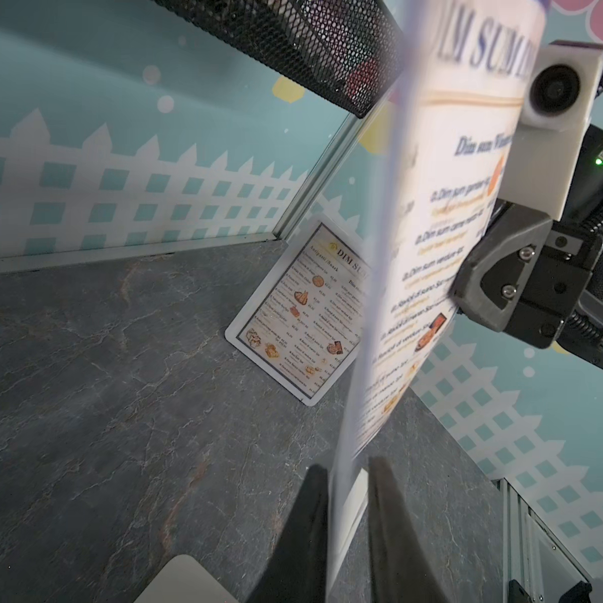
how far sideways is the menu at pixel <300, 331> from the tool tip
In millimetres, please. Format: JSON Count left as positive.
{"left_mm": 60}
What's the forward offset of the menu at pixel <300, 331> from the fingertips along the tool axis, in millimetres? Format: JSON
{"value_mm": 342}
